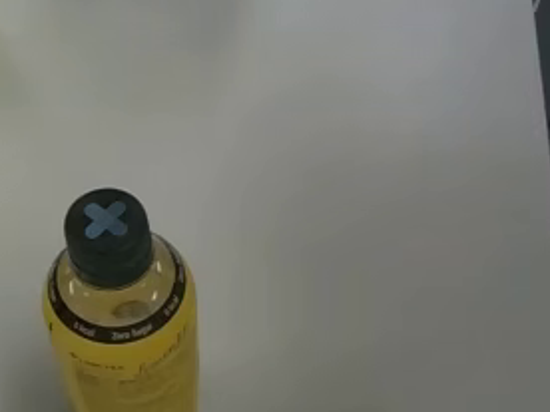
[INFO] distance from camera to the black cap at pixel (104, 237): 27 cm.
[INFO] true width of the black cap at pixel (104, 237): 3 cm.
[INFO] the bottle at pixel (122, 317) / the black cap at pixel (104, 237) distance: 4 cm.
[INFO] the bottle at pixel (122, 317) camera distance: 30 cm.
